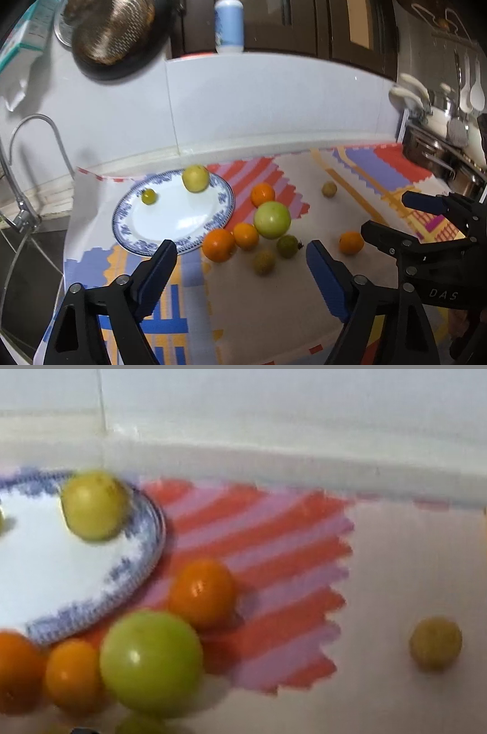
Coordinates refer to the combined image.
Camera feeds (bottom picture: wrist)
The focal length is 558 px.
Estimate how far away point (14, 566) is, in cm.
35.0
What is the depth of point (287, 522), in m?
0.398
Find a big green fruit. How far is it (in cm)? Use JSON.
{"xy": [151, 662], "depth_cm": 23.3}
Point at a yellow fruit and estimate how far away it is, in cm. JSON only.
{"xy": [94, 504], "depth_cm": 34.9}
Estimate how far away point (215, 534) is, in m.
0.387
